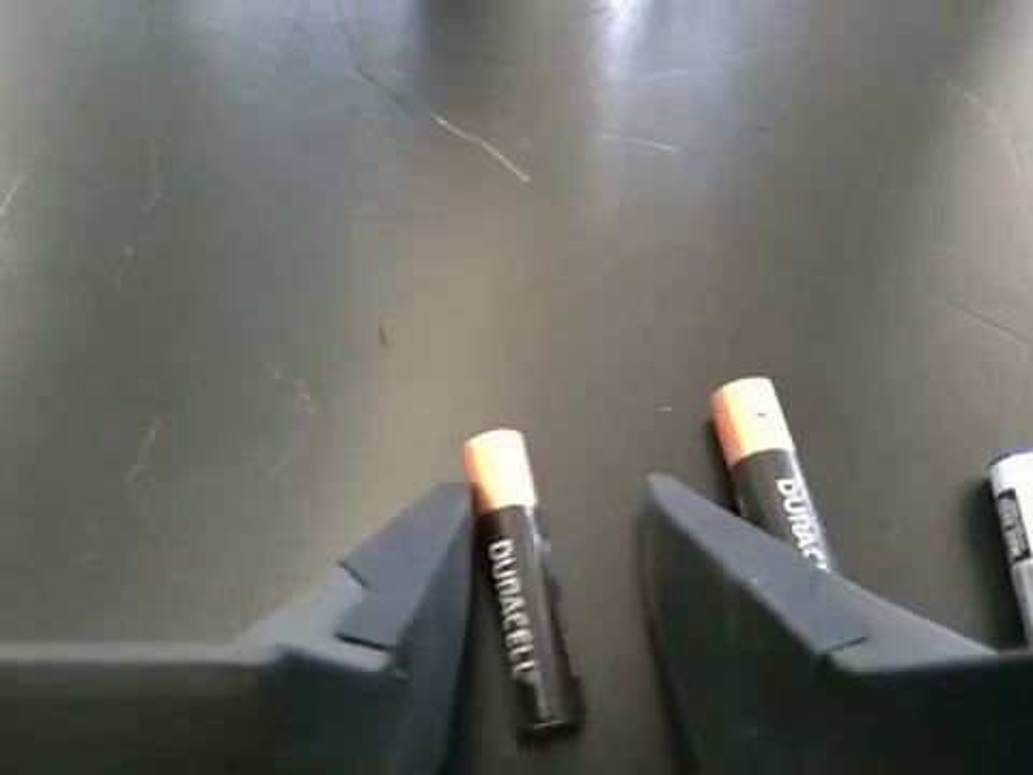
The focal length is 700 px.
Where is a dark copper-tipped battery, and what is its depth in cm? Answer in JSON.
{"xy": [515, 593], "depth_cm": 8.6}
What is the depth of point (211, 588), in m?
0.10
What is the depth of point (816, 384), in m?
0.10
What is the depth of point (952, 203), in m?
0.12
